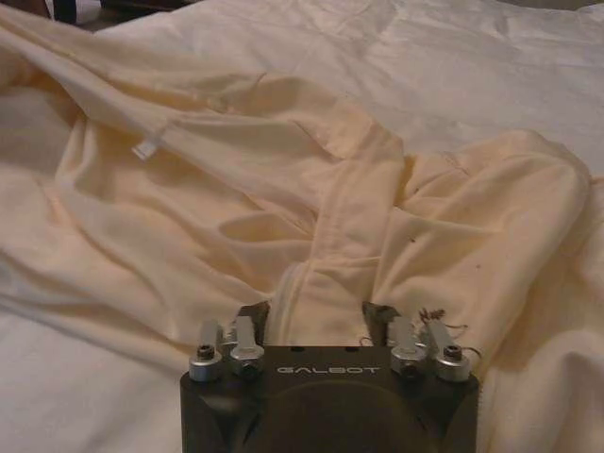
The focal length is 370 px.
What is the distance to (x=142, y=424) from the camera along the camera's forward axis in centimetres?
18.3

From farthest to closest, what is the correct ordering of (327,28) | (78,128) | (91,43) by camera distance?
(327,28) > (91,43) > (78,128)

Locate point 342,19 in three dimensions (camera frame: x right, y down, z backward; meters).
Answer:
(0.103, -0.479, -0.838)

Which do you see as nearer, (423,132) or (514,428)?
(514,428)

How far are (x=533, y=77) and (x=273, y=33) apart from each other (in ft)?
1.459

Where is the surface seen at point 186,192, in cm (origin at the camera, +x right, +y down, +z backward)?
(-9.1, -3.0, -30.4)

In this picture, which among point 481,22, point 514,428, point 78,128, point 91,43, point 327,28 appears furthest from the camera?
point 481,22

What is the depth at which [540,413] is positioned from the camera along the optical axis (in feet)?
0.547

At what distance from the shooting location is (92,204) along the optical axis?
26.4cm

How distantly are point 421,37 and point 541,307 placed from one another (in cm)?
71.8

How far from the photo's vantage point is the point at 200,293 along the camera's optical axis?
0.749 ft

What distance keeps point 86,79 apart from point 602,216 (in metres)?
0.413

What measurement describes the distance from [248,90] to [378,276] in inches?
10.63

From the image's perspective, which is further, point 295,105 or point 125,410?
point 295,105

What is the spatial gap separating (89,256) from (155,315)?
66 millimetres

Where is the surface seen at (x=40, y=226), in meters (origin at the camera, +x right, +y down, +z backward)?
(-0.177, -0.001, -0.253)

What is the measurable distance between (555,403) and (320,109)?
0.327 metres

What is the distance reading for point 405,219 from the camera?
0.762ft

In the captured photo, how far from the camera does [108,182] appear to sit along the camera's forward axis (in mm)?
304

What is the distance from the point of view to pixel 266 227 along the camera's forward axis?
273mm

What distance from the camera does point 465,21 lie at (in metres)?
0.949

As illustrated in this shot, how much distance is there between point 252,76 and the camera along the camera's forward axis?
40.6cm

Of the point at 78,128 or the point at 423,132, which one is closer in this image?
the point at 78,128
